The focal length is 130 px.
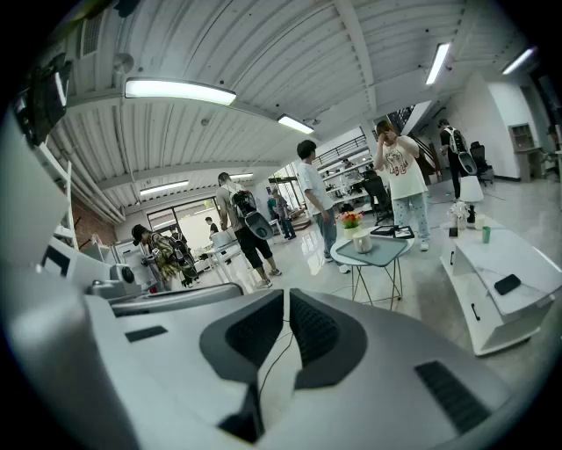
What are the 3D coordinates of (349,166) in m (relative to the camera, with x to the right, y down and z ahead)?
(1.851, -1.644, 3.402)

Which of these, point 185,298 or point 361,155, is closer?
point 185,298

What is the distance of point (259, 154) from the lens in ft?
12.351

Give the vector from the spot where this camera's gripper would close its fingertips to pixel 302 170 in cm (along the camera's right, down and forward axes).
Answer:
(21.2, -64.6, 130.8)

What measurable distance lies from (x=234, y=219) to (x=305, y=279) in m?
1.284

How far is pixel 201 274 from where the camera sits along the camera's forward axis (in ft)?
11.841

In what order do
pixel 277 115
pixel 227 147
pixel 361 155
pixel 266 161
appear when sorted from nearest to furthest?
1. pixel 277 115
2. pixel 227 147
3. pixel 361 155
4. pixel 266 161

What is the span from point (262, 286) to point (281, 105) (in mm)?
3190

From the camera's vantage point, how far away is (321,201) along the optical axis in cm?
149.5

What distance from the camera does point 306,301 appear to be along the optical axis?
87 mm

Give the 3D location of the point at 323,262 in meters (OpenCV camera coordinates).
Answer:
(0.628, 0.608, 2.025)

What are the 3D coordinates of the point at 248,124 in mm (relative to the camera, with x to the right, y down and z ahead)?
(-725, -2007, 2258)

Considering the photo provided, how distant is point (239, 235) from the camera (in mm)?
1776

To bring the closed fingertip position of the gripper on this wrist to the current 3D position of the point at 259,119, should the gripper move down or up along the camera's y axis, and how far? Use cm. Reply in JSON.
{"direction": "up", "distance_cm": 213.7}

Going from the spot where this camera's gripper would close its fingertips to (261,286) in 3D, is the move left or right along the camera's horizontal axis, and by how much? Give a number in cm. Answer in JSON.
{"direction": "left", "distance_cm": 34.6}

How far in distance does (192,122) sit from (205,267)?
3.856m

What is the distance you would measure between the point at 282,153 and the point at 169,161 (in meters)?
3.313

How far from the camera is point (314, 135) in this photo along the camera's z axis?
3.514m

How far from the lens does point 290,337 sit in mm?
989

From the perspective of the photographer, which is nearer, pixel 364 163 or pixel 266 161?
pixel 364 163

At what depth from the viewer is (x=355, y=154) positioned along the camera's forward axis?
3421 millimetres

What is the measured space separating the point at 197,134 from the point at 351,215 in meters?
2.792

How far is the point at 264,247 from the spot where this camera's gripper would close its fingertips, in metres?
1.915

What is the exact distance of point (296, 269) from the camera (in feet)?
7.059

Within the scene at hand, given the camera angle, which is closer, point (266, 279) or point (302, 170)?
point (302, 170)

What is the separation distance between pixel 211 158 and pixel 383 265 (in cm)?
381.3

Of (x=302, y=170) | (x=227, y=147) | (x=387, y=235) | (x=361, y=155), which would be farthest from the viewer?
(x=361, y=155)
